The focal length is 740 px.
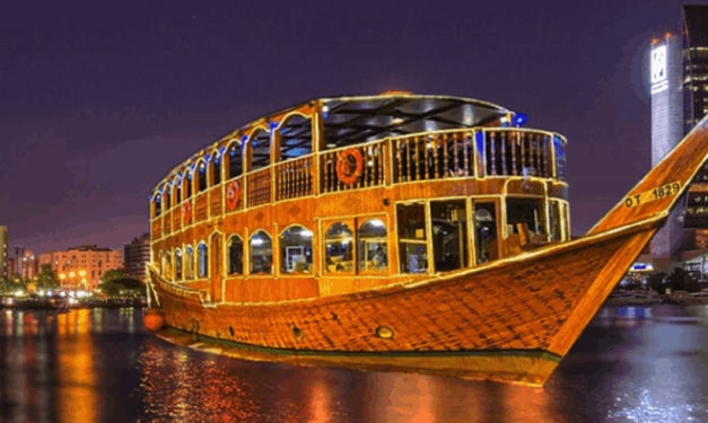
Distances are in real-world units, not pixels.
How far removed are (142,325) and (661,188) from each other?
98.6 feet

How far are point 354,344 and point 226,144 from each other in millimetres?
6677

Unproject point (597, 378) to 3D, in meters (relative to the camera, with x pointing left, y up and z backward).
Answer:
(-4.71, -3.23, -14.28)

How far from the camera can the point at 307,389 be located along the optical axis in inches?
475

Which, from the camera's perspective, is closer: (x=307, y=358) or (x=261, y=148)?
(x=307, y=358)

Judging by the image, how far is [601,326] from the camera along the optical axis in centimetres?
3078

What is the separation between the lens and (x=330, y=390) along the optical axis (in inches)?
470

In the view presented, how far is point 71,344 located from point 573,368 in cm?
1619

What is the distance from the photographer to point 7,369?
55.8 ft

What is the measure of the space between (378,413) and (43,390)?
6.60 metres

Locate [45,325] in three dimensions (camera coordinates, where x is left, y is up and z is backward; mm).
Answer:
(15488, -5730, -37125)

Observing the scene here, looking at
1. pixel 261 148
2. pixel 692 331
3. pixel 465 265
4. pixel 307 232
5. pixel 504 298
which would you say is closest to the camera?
pixel 504 298

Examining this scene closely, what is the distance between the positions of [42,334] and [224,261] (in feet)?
54.0

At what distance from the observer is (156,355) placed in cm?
1894

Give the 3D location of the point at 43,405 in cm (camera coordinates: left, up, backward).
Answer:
(490, -306, -1166)

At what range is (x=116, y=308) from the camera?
65875 millimetres

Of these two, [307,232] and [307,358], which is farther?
[307,232]

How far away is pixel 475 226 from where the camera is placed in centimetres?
1175

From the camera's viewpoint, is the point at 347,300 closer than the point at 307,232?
Yes

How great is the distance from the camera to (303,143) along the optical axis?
60.3ft

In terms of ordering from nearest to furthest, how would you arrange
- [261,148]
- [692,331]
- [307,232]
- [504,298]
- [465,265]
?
[504,298] → [465,265] → [307,232] → [261,148] → [692,331]

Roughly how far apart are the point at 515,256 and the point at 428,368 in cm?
266

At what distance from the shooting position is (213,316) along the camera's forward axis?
1714 centimetres
